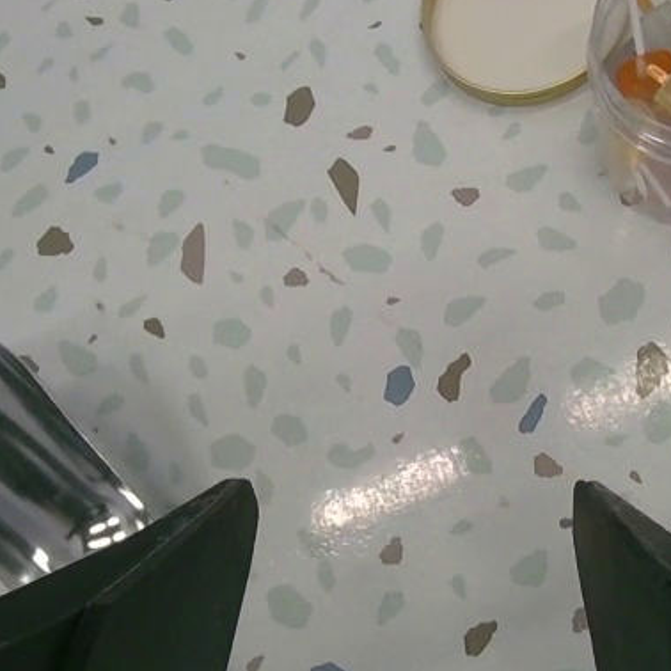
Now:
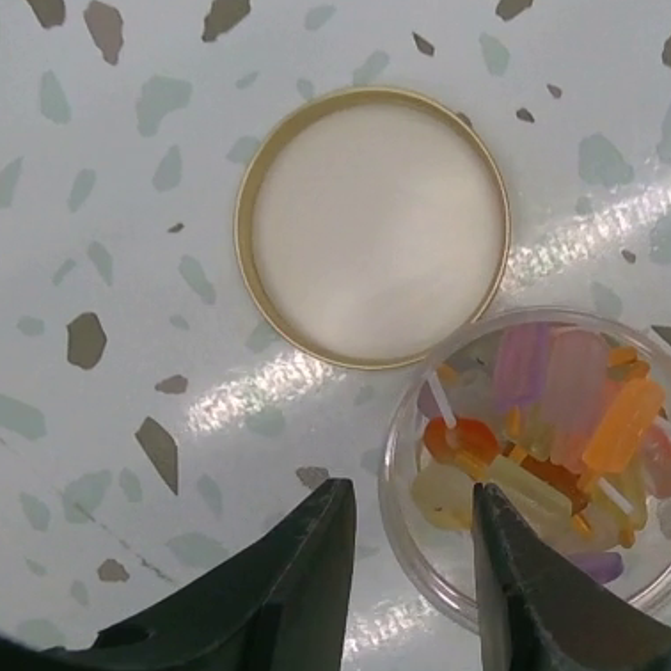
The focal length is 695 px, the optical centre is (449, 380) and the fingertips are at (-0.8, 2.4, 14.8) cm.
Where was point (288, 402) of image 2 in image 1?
[450, 139]
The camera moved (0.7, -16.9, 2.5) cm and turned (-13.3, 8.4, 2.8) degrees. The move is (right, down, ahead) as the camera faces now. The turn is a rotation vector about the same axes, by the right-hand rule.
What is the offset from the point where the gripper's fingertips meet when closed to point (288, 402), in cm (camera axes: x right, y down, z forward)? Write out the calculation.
In image 1: (450, 139)
Lens distortion: small
Without the rotation = (450, 139) rotated by (13.3, -8.4, -2.8) degrees = (323, -63)
Shift in y = -63 - 402 = -465 px
Pixels from centre = -63 - 380 = -443 px
Depth = (focal length * move down - pixels from centre * move ahead) / shift = (695 * (-16.9) - (-443) * 2.5) / (-465) = (-11745.5 - (-1107.5)) / (-465) = -10638 / (-465) = 22.9 cm
Right of the camera = (x - centre x) * depth / focal length = (288 - 449) * 22.9 / 695 = -5.3 cm
Down from the camera = (y - centre y) * depth / focal length = (402 - 380) * 22.9 / 695 = 0.7 cm
Offset = (right, down, depth) - fingertips = (-5.3, 0.7, 22.9) - (-0.8, 2.4, 14.8) = (-4.5, -1.7, 8.1) cm
Between the fingers? no
